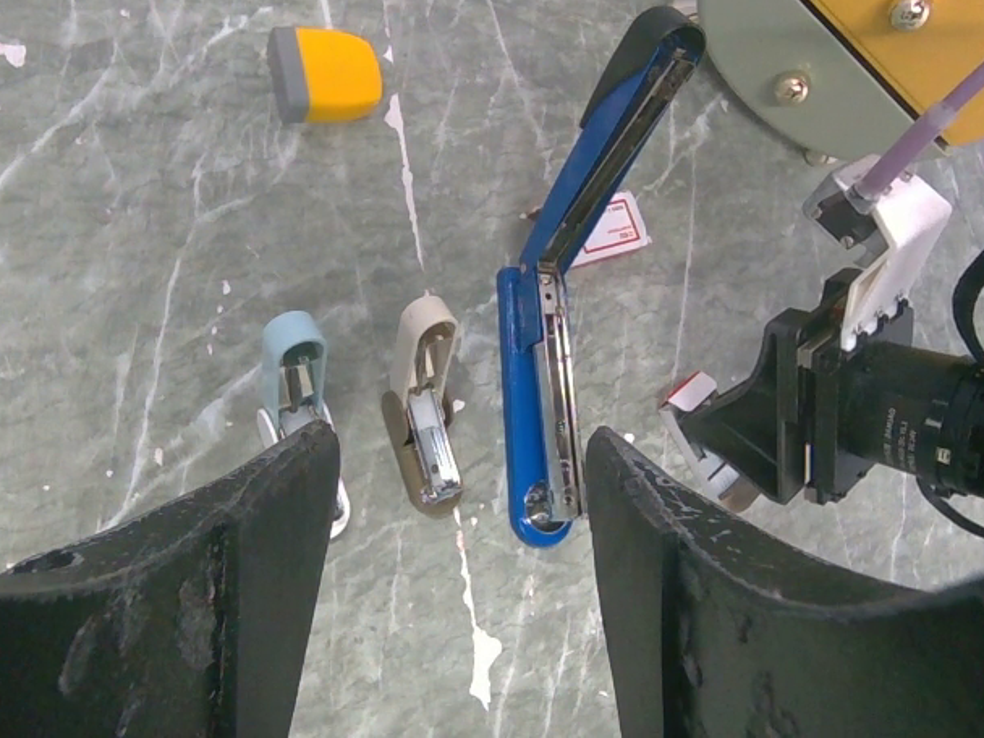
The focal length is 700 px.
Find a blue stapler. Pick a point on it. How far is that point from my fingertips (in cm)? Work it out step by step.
Where the fingertips would meet: pixel (459, 436), depth ≈ 14.9 cm
Blue stapler: pixel (659, 50), depth ≈ 28.5 cm
Forward = object depth - fingertip depth = 28.5 - 14.9 = 13.6 cm
Right of the fingertips ≈ 7.6 cm
Down from the fingertips ≈ -14.2 cm
Straight-line distance = √(forward² + right² + down²) = √(13.6² + 7.6² + (-14.2)²) = 21.1 cm
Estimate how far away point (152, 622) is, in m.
0.066
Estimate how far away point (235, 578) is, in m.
0.088
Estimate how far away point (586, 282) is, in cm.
42.4
